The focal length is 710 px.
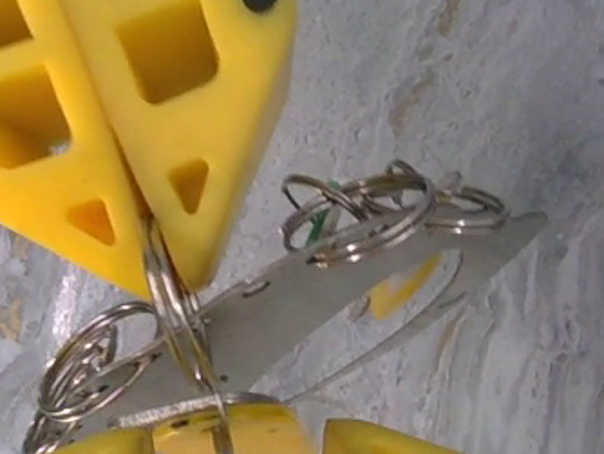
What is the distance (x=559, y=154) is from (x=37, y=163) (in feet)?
0.822

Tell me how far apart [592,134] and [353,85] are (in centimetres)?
9.8

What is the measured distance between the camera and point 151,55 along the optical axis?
0.082 meters

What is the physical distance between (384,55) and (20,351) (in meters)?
0.193

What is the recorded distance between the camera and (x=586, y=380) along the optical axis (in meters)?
0.260

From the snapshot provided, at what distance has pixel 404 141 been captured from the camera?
29.4 centimetres

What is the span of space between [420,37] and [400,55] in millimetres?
13

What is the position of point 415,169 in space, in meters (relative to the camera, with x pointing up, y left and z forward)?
(0.023, -0.045, 0.288)

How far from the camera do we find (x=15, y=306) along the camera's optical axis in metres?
0.268

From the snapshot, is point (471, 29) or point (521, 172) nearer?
point (521, 172)

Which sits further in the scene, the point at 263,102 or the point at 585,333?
the point at 585,333

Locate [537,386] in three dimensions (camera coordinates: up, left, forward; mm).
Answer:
(-55, -82, 259)

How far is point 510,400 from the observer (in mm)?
257

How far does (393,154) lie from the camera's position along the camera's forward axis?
29.3 centimetres

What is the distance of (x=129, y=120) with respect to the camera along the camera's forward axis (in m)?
0.080

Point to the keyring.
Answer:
(176,299)

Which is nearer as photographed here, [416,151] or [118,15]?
[118,15]

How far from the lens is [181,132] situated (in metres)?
0.081
